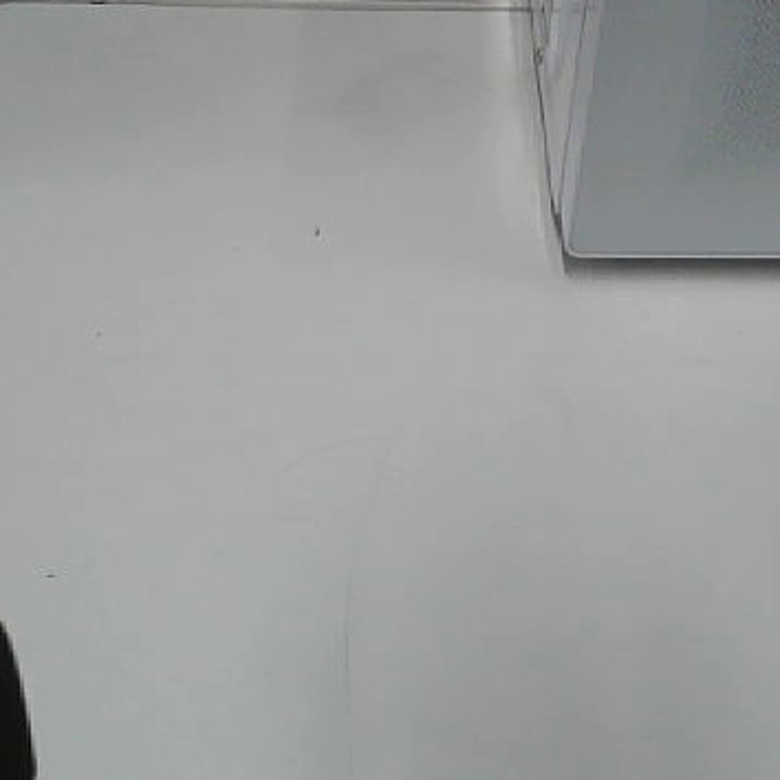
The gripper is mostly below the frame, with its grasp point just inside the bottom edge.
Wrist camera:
finger-to-microwave located at column 717, row 126 gap	41.4 cm
